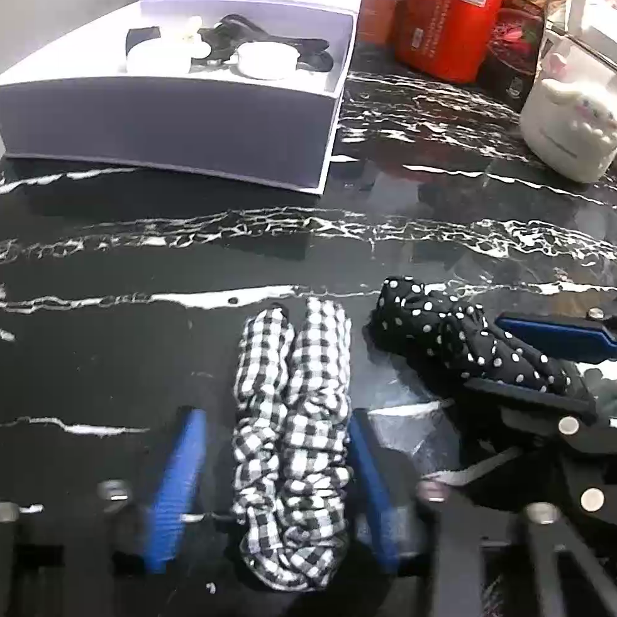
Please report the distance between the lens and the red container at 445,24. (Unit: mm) 285 mm
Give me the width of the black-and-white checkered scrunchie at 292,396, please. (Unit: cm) 3.1 cm
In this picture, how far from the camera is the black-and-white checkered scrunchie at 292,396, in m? 0.114 m
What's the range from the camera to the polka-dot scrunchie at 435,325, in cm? 13.7 cm
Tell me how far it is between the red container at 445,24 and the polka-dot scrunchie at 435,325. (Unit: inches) 14.0 in
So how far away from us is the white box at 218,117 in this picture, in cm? 17.4 cm
